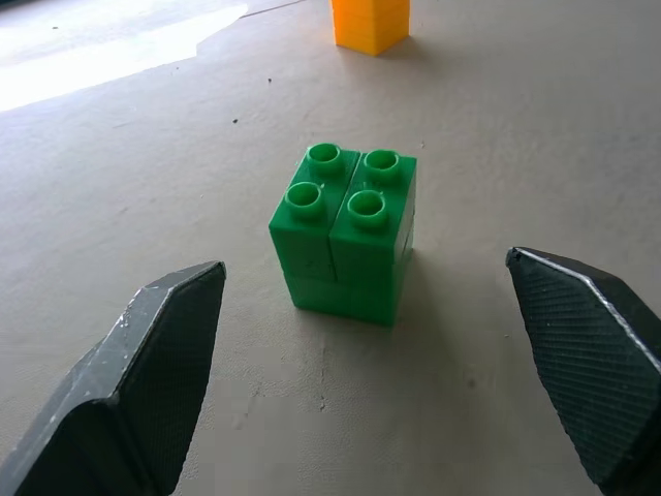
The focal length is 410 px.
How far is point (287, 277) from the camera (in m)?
0.118
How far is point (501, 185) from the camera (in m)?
0.156
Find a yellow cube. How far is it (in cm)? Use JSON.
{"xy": [370, 24], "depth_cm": 22.3}
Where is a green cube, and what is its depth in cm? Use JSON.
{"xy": [345, 233], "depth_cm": 10.1}
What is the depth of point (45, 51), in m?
0.287
